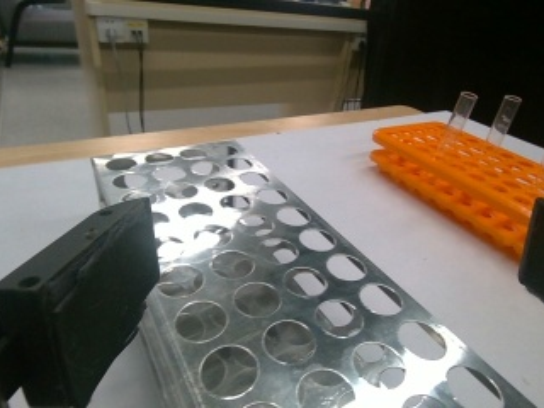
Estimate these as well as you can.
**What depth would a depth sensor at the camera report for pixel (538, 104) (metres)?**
1.087

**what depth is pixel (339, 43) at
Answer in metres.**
1.821

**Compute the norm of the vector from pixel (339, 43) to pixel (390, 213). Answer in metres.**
1.688

